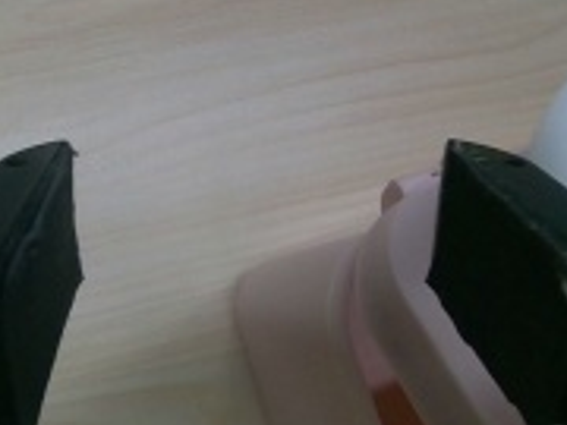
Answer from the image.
- How much farther away does the surface at column 159, row 316 sit than the surface at column 455, row 275?
(1) 17.9 centimetres
(2) 9.5 centimetres
- 1
- What's the distance to the surface at column 77, row 29 from the camera position?
(1) 18.7 centimetres
(2) 28.0 centimetres
(3) 42.1 centimetres
(4) 63.1 centimetres
- 2
- Find the depth of the surface at column 360, row 423.
(1) 26.6 centimetres
(2) 18.5 centimetres
- 2
